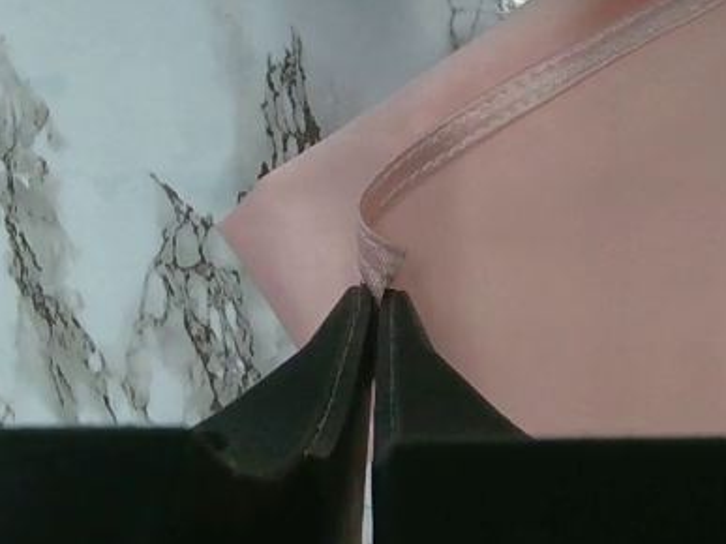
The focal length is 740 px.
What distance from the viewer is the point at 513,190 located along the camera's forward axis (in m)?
0.176

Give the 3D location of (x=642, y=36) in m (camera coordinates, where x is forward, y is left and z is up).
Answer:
(0.163, -0.065, 0.055)

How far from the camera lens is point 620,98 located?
6.57 inches

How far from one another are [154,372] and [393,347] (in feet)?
0.441

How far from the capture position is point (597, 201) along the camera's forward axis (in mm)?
172

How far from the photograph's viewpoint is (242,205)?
0.202m

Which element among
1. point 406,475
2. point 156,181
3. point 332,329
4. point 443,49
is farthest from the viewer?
point 156,181

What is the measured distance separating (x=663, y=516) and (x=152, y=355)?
0.680 feet

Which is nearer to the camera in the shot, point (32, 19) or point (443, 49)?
point (443, 49)

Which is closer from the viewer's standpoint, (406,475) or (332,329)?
(406,475)

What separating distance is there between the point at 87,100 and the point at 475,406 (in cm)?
17.2

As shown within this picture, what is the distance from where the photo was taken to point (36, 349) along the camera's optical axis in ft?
0.772

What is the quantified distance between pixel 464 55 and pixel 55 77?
0.123m

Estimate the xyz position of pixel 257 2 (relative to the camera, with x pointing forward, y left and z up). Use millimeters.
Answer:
(196, 29, 73)

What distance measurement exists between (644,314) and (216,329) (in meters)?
0.118

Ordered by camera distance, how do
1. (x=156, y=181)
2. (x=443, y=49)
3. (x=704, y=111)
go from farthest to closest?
(x=156, y=181), (x=443, y=49), (x=704, y=111)

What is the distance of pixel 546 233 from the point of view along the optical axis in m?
0.176

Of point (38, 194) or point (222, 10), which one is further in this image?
point (38, 194)

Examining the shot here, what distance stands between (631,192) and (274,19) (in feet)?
0.341

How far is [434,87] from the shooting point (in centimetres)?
17.7

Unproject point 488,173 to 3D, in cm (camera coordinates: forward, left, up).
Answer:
(17.6, -3.1, 2.4)

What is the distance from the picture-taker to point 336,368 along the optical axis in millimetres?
101

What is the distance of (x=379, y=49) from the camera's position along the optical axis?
0.189 meters
